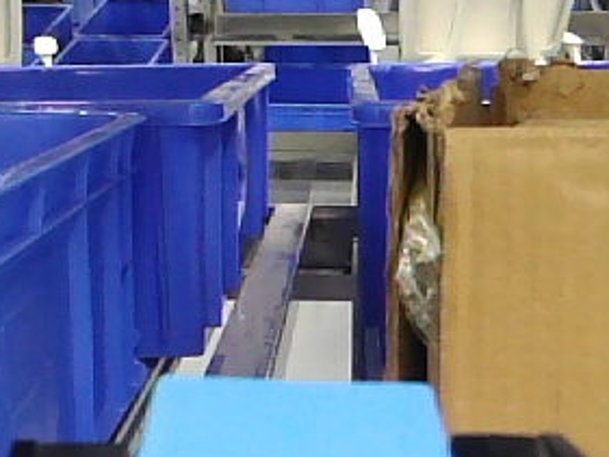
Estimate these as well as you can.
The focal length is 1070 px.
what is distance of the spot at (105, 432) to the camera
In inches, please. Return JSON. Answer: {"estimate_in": 23.0}
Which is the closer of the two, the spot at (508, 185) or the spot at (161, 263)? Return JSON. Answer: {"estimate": "spot at (508, 185)"}
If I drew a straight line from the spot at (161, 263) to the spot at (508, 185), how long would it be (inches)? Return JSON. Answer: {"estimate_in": 15.3}
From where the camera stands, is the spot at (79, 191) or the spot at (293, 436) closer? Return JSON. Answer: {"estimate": "spot at (293, 436)"}
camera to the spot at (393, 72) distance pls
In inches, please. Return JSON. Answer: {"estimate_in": 38.0}
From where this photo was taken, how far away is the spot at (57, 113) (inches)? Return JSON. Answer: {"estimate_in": 24.6}
